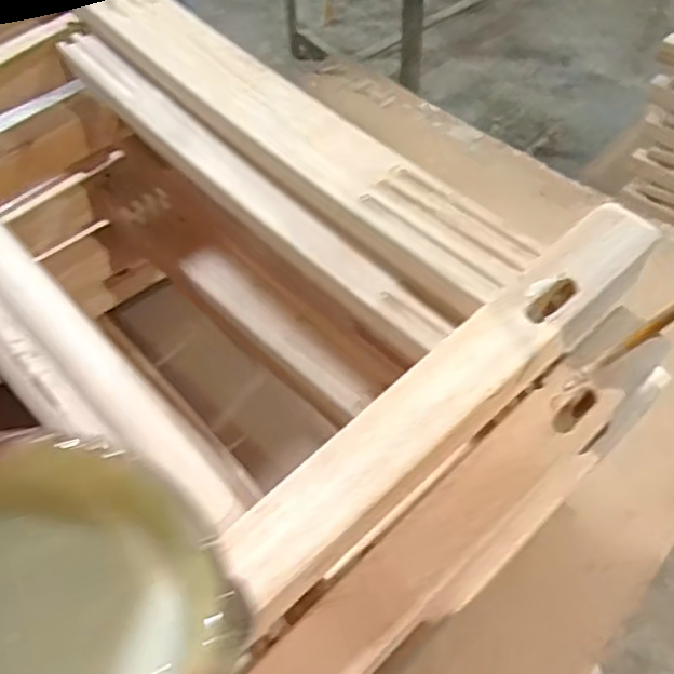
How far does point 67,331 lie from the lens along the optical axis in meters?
0.325

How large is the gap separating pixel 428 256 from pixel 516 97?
6.568 feet

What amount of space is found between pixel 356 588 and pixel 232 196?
0.781ft

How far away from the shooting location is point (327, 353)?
0.529m

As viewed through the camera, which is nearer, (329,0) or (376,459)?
(376,459)

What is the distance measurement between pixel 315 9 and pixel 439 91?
2.433 feet

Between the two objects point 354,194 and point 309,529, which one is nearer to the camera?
point 309,529

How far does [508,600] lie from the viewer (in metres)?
0.603

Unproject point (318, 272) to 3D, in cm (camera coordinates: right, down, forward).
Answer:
(-1.0, -3.5, 38.7)

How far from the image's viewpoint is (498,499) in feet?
0.981

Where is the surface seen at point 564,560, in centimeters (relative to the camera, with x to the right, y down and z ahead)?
(19.8, 19.4, 61.7)

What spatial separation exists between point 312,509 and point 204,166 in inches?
9.77

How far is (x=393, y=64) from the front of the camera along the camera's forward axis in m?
2.135

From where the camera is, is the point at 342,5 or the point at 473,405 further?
the point at 342,5

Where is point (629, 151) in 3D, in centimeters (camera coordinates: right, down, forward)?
(62.5, -39.6, 151.8)

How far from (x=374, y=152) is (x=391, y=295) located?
76mm

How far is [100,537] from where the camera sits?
184mm

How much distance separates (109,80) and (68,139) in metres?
0.088

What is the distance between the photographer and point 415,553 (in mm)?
292

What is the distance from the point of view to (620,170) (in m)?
1.539

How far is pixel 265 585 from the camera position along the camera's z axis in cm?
24.1

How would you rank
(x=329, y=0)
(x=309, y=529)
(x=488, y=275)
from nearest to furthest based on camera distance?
1. (x=309, y=529)
2. (x=488, y=275)
3. (x=329, y=0)

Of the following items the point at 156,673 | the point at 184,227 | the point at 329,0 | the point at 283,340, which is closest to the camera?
the point at 156,673
